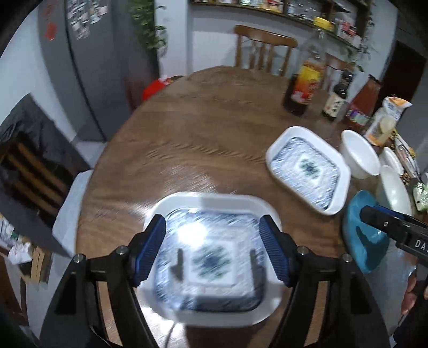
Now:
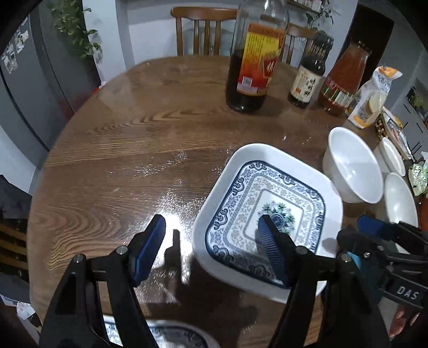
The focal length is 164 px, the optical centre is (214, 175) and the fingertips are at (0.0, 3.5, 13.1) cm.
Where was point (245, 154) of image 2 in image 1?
[292, 131]
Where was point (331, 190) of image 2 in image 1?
[343, 164]
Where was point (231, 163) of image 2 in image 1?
[283, 135]
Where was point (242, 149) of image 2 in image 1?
[291, 128]
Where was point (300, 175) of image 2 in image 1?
[325, 151]
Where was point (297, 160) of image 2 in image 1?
[323, 142]
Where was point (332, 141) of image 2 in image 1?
[345, 136]
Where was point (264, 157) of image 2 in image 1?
[304, 136]
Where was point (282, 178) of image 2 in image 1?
[313, 150]
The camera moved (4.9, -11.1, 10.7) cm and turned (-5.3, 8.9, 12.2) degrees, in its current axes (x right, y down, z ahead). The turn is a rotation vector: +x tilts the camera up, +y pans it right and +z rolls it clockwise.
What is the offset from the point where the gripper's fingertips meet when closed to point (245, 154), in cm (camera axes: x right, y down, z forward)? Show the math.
Match in image 1: (292, 131)
Lens distortion: too large to triangulate
Depth ≈ 18.2 cm
Right of the camera = (x - centre x) × depth / focal length = (245 - 214) × 18.2 / 164 = 3.4 cm
Down from the camera = (y - centre y) × depth / focal length = (154 - 175) × 18.2 / 164 = -2.3 cm
Offset = (right, down, depth) - fingertips = (3.4, -2.3, 18.2) - (0.0, 3.5, 13.1) = (3.4, -5.8, 5.1) cm
Between the fingers? no
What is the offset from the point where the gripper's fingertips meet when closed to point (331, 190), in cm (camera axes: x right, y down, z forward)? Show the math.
Match in image 1: (343, 164)
Lens distortion: too large to triangulate
Depth ≈ 16.5 cm
Right of the camera ≈ 14.4 cm
Down from the camera ≈ 1.9 cm
Offset = (right, down, depth) - fingertips = (14.4, 1.9, 16.5) - (0.0, 3.5, 13.1) = (14.4, -1.6, 3.4) cm
Between the fingers? no
